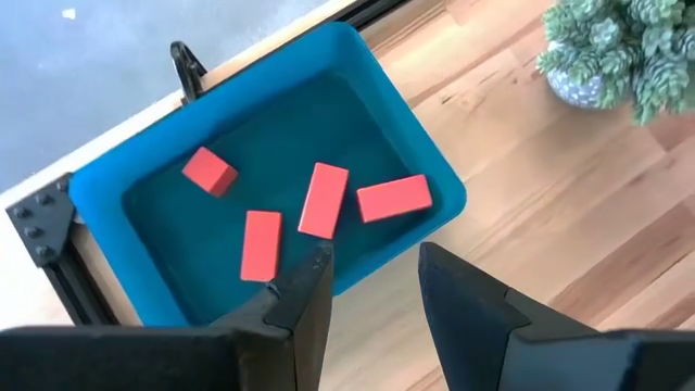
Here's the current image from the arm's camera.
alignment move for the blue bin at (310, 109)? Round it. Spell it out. Left by five centimetres / up by two centimetres.
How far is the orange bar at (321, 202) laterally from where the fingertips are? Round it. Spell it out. Left by three centimetres.
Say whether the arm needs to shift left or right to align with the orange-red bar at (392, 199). Right.
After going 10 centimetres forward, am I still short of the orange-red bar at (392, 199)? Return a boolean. True
